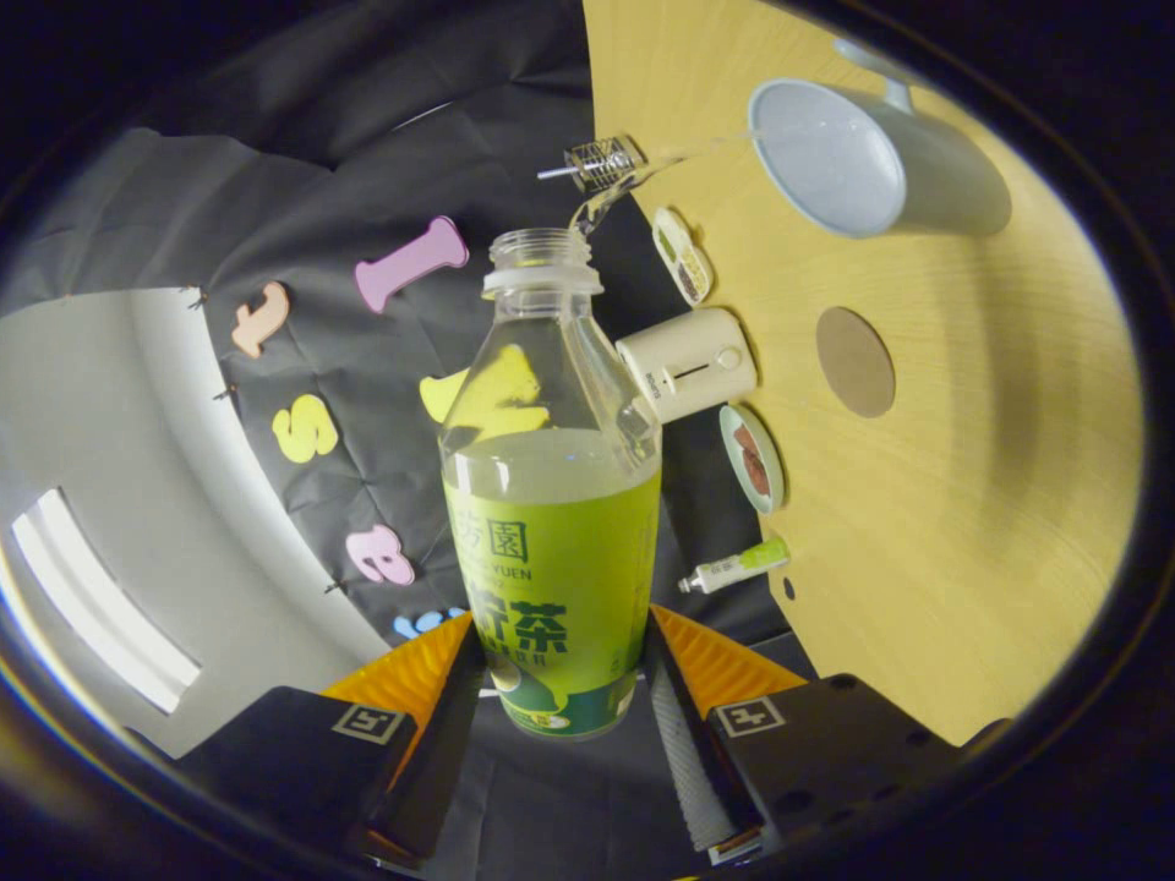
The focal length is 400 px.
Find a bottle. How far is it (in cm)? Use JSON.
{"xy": [550, 442], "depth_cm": 8.6}
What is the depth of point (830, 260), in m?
0.257
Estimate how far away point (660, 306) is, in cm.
70.9
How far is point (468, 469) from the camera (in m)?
0.089
